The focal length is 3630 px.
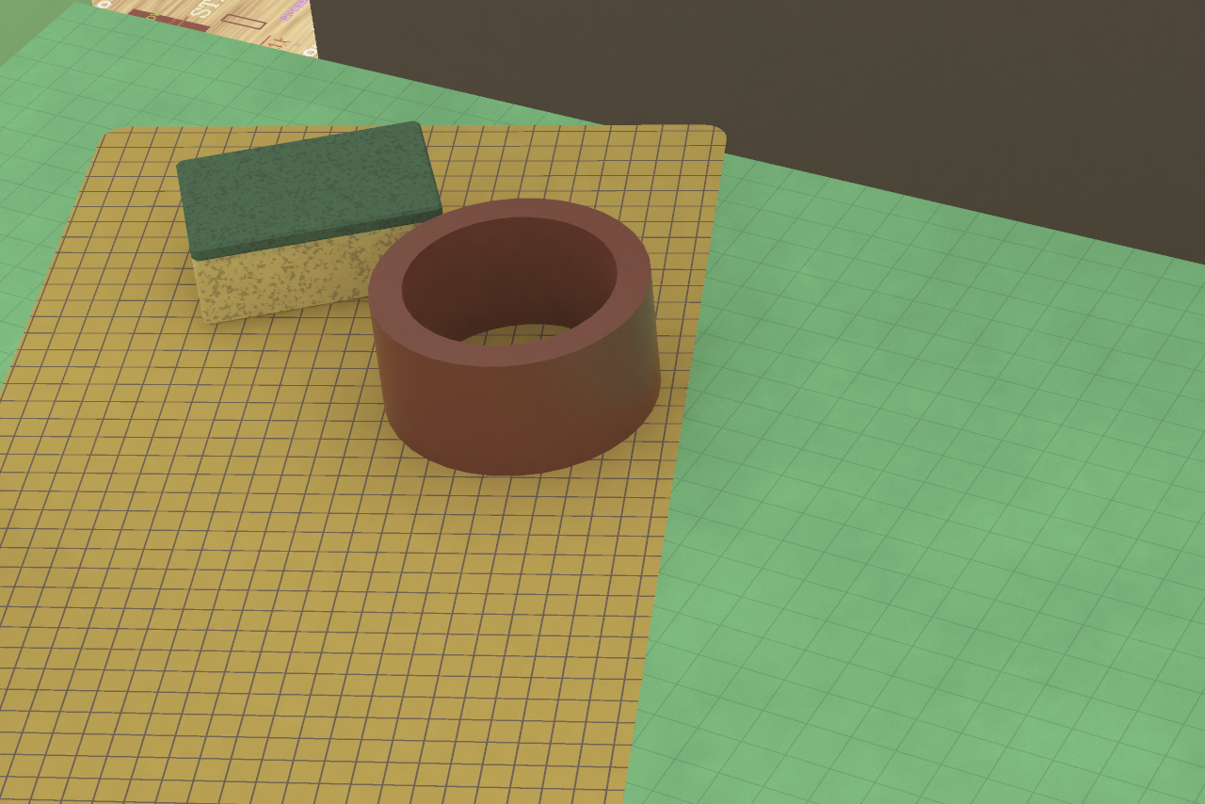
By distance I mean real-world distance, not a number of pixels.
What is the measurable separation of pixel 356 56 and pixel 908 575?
2.023 feet

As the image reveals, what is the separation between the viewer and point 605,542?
4.033 feet

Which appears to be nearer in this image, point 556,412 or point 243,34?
point 556,412

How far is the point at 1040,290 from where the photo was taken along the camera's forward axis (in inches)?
52.03

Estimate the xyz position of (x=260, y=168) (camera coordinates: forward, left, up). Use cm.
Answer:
(136.1, 12.8, 8.8)

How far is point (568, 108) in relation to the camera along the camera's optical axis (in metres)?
1.688

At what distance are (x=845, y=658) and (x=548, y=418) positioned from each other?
0.473 feet

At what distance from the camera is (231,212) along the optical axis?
1339mm

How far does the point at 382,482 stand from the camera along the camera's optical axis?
49.79 inches

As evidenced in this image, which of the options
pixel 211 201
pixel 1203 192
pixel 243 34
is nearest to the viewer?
pixel 211 201

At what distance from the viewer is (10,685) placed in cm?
119.7

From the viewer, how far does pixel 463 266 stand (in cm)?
130.8

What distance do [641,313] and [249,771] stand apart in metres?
0.219

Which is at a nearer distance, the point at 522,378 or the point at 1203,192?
the point at 522,378

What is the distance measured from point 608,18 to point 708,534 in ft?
1.540

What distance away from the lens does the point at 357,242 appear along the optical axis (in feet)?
4.375

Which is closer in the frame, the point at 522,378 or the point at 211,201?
the point at 522,378

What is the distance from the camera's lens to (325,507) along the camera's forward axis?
1.256 m

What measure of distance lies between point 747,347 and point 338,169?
171 millimetres

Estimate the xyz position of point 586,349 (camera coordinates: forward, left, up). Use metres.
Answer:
(1.238, 0.006, 0.018)

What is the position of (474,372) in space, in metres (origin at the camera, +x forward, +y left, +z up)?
(1.235, 0.043, 0.010)

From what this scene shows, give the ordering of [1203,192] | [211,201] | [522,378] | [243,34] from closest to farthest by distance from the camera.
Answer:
[522,378] < [211,201] < [1203,192] < [243,34]

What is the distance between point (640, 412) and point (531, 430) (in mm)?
46
